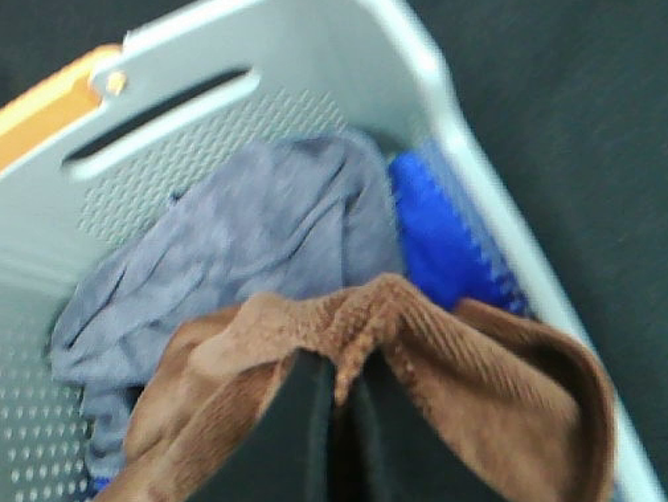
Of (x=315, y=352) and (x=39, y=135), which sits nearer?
(x=315, y=352)

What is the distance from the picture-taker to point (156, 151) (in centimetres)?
37.7

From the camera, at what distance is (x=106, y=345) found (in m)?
0.39

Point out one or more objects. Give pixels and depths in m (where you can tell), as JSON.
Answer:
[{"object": "brown towel", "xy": [483, 394]}, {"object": "blue cloth", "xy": [430, 229], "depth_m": 0.389}, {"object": "greyish cloth", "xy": [246, 237], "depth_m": 0.408}]

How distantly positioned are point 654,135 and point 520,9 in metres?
0.13

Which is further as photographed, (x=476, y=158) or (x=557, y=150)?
(x=557, y=150)

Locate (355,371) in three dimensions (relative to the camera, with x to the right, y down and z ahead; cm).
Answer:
(0.3, 1.9, 10.4)

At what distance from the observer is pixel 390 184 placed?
0.41m

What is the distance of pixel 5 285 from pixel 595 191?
362mm

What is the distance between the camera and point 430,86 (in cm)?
27.2

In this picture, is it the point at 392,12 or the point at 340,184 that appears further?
the point at 340,184

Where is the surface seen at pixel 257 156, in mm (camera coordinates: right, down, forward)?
(-47, -58, 398)

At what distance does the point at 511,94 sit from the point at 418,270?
0.15m

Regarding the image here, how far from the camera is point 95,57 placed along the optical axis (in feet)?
1.02

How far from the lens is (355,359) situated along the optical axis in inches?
4.19

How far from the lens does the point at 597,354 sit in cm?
40.3

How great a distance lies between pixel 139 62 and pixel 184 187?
0.386 ft

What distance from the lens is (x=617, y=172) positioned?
0.42 m
